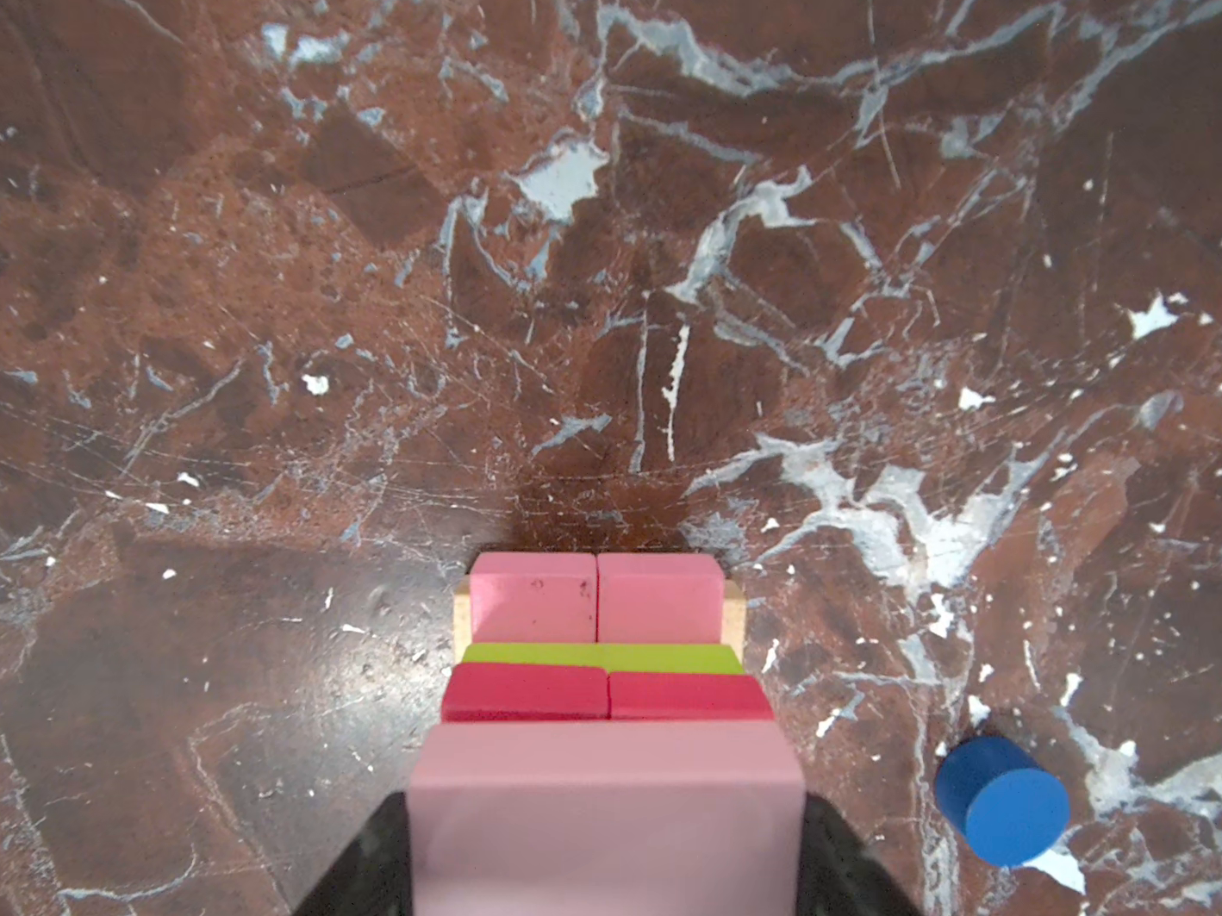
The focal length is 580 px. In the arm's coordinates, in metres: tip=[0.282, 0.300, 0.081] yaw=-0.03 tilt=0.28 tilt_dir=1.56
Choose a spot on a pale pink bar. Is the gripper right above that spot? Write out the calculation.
Pale pink bar: at (594, 835)
Spot straight below the gripper: (592, 822)
Gap right in the image ≈ 0.000 m
Gap up in the image ≈ 0.002 m
Image right, in the arm's axes = (cos(yaw), sin(yaw)) = (cos(-0.03), sin(-0.03)) = (1.000, -0.030)
Image up, in the arm's axes = (-sin(yaw), cos(yaw)) = (0.030, 1.000)
Move = gap right × image right + gap up × image up = 0.000 × (1.000, -0.030) + 0.002 × (0.030, 1.000) = (0.000, 0.002) m
Goal = tip + move = (0.282, 0.300) + (0.000, 0.002) = (0.282, 0.302) m
Distance to move = √(0.000² + 0.002²) = 0.002 m
Lined up (within 0.02 m)? 0.002 < 0.02, so yes
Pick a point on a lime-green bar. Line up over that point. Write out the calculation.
Lime-green bar: at (702, 659)
Spot straight below the gripper: (592, 822)
Gap right in the image ≈ 0.024 m
Gap up in the image ≈ 0.011 m
Image right, in the arm's axes = (cos(yaw), sin(yaw)) = (cos(-0.03), sin(-0.03)) = (1.000, -0.030)
Image up, in the arm's axes = (-sin(yaw), cos(yaw)) = (0.030, 1.000)
Move = gap right × image right + gap up × image up = 0.024 × (1.000, -0.030) + 0.011 × (0.030, 1.000) = (0.024, 0.010) m
Goal = tip + move = (0.282, 0.300) + (0.024, 0.010) = (0.306, 0.310) m
Distance to move = √(0.024² + 0.010²) = 0.026 m
Lined up to begin with (within 0.02 m)? 0.026 ≥ 0.02, so no
